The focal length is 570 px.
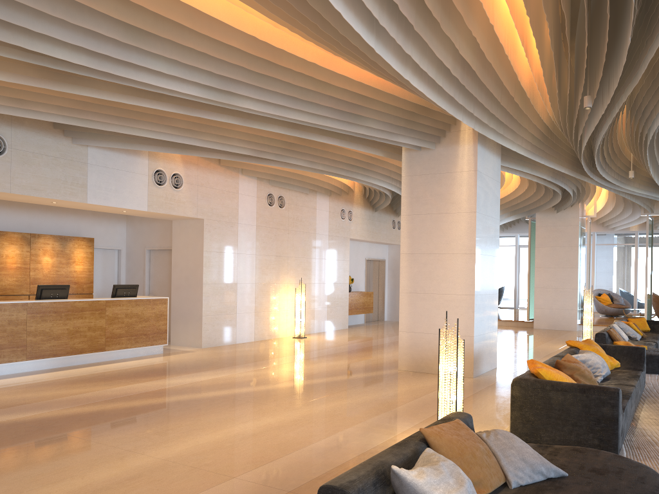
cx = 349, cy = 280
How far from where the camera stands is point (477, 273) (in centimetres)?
868

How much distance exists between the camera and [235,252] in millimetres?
12262

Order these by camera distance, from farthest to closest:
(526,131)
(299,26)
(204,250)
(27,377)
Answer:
(204,250), (526,131), (27,377), (299,26)

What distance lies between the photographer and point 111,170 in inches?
377

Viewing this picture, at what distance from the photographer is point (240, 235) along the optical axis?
12.4 meters

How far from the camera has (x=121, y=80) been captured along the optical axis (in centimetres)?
607

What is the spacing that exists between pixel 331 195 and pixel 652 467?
1197 centimetres

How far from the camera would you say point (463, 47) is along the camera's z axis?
5772 mm

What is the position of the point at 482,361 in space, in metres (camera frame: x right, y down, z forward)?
(2.09, 1.29, 8.96)

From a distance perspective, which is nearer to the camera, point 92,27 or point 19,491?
point 19,491

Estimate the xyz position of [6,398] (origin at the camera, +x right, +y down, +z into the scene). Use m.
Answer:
(-4.01, 1.39, 6.67)

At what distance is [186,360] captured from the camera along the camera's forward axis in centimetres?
983

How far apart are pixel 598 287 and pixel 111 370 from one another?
20.5 metres

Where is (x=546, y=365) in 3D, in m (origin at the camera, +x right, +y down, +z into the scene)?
(1.97, 0.85, 5.72)

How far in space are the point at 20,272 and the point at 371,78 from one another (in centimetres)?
753

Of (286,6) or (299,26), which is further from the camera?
(299,26)

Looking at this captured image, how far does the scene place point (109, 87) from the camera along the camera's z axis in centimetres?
658

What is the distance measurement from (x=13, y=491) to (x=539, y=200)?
14.8m

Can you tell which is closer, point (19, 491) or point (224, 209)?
point (19, 491)

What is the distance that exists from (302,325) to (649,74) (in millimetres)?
8969

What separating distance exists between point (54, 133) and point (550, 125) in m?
7.73

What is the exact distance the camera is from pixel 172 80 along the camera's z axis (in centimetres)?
622

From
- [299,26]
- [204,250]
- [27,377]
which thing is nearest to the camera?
[299,26]
